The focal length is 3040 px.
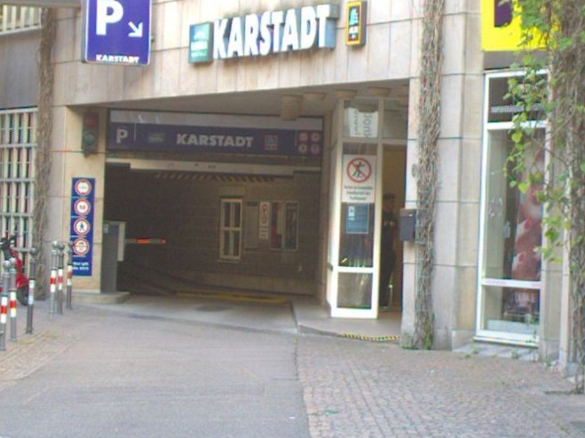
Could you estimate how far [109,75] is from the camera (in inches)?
1945

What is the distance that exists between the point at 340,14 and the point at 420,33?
231 cm

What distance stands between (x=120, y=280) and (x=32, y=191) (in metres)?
4.78

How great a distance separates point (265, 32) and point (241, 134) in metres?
8.25

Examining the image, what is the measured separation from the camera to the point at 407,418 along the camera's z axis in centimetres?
2254

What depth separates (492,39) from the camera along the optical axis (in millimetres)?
35718

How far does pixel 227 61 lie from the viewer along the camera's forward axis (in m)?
44.0

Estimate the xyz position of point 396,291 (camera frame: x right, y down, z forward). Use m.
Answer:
(1.45, 1.00, 42.51)

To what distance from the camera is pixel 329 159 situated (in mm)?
50613

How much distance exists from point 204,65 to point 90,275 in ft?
11.6

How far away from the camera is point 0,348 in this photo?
104 feet

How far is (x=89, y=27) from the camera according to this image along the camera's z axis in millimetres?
50454

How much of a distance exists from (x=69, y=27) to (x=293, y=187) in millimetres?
6532

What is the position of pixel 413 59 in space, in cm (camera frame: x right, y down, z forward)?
(149, -196, 3773)

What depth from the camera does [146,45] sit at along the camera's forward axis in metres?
45.7

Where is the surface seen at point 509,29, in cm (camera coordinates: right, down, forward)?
(254, -221, 3573)

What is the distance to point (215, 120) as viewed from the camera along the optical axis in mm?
50359
